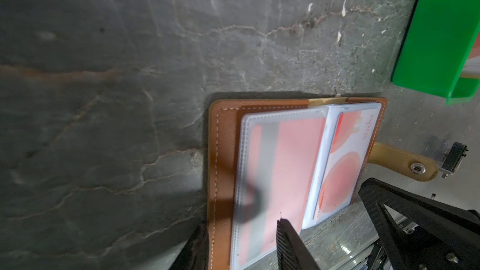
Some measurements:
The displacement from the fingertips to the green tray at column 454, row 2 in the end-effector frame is 14.2 cm right, 10.5 cm up and 7.9 cm forward.
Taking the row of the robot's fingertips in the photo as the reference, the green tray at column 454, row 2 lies above it.
